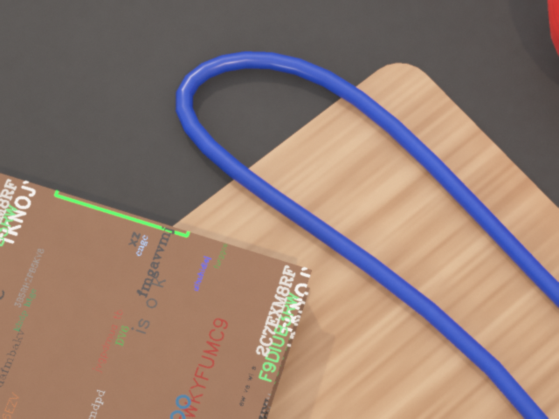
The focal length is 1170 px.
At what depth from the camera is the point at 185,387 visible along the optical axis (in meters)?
0.325

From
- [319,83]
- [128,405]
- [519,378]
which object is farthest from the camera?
[319,83]

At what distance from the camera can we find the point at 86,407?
32.3 cm

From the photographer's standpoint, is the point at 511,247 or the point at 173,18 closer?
the point at 511,247

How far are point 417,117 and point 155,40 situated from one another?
9.0cm

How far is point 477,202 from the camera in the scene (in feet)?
1.180

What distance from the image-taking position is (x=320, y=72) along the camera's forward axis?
1.232ft

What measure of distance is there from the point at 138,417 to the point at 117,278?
1.62 inches

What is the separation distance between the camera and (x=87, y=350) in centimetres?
32.9

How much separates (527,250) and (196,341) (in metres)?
0.104

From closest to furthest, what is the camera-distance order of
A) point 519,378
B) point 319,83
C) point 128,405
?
point 128,405 → point 519,378 → point 319,83

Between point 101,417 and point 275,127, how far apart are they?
0.362ft

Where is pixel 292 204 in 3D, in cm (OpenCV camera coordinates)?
(0.4, -0.1, 35.9)

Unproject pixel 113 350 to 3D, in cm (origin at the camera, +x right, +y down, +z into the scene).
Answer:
(-4.7, 4.0, 32.9)

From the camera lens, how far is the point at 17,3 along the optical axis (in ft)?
1.282

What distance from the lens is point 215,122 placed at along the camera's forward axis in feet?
1.233

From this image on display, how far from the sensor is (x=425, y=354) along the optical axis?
34.8 cm

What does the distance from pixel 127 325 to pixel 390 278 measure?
0.080 m

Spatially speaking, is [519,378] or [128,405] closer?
[128,405]

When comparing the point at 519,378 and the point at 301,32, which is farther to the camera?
the point at 301,32

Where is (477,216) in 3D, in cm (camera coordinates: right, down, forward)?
(6.1, 0.2, 35.9)

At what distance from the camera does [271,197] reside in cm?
36.0

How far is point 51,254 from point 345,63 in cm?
11.6
